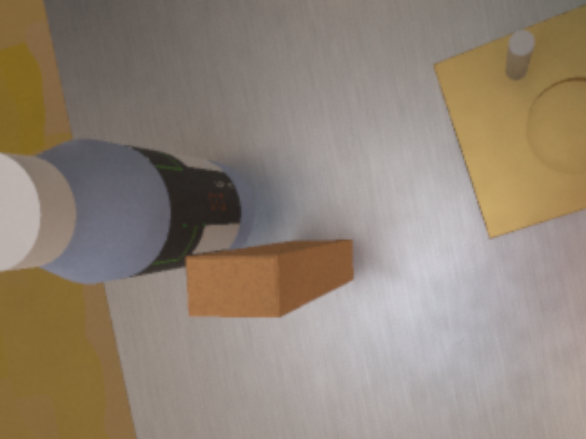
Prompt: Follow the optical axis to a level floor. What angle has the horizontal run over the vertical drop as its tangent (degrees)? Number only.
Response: 18

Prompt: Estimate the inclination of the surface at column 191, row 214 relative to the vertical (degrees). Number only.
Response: 0

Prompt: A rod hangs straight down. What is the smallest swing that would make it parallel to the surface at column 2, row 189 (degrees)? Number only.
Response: 90

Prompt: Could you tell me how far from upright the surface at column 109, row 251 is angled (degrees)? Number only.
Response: 21

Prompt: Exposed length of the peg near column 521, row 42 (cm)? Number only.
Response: 4

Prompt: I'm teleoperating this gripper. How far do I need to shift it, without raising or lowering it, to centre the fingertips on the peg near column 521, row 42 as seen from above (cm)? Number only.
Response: 13

